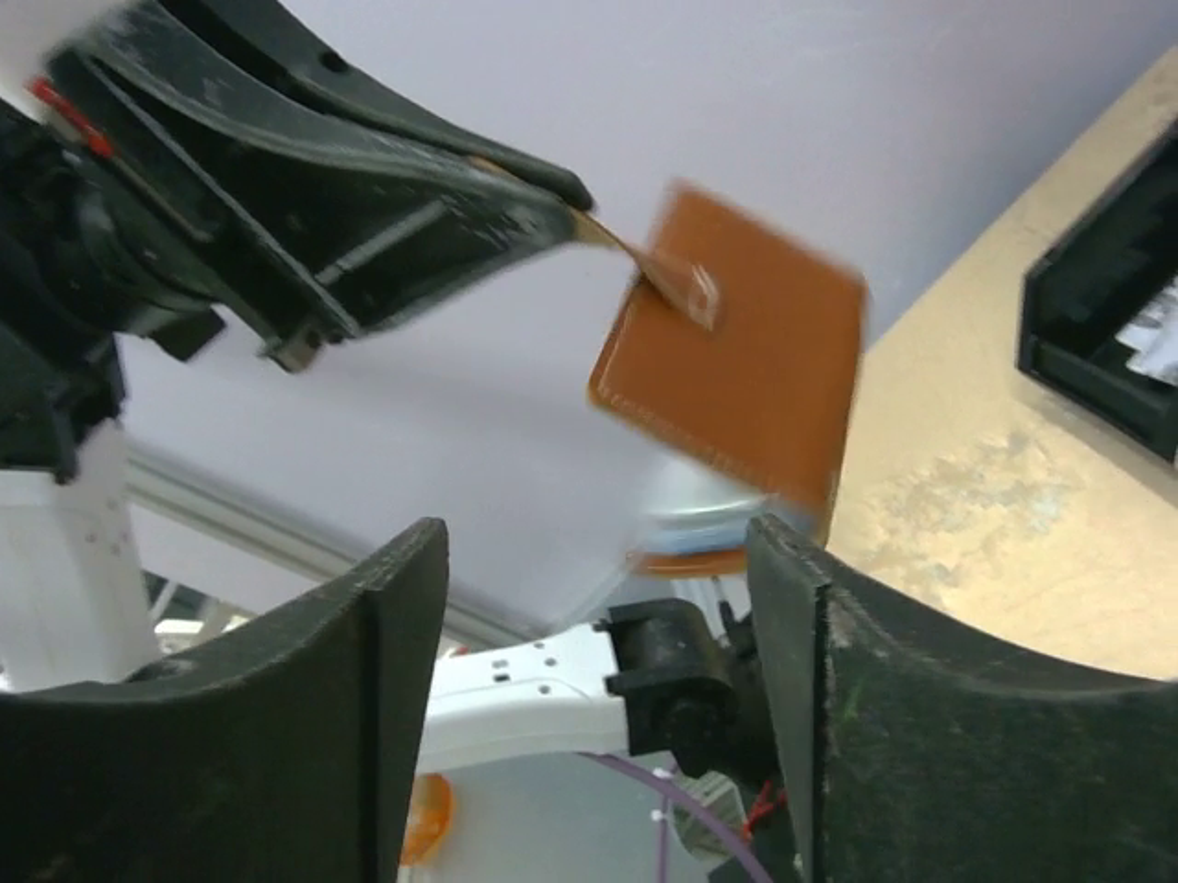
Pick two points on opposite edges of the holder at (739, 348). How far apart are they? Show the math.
Physical size ≈ 7.3 cm
Edge pixels: (625, 298), (853, 395)
Size in pixels = sqrt((853 - 625)^2 + (395 - 298)^2) = 248 px
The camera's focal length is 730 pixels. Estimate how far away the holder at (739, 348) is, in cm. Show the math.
Depth = focal length * physical size / size in pixels = 730 * 7.3 / 248 = 21.5 cm
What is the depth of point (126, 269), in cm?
23.6
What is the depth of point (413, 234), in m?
0.205
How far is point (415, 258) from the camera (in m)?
0.213
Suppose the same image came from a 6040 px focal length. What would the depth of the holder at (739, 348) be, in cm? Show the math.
Depth = focal length * physical size / size in pixels = 6040 * 7.3 / 248 = 177.8 cm
